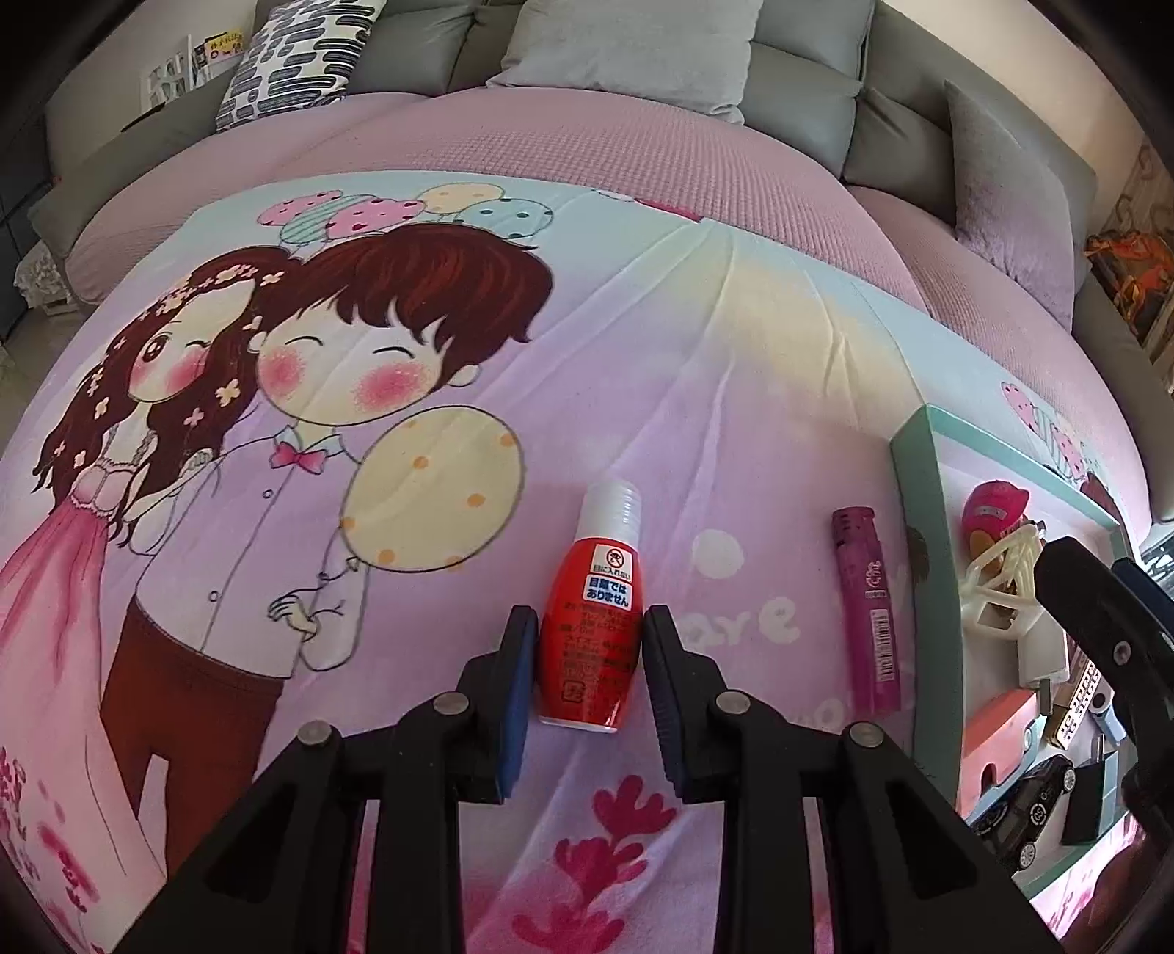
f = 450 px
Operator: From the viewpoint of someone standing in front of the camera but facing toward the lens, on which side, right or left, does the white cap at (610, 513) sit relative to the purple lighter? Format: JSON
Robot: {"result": "right"}
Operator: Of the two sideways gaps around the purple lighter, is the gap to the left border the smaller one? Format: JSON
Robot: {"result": "no"}
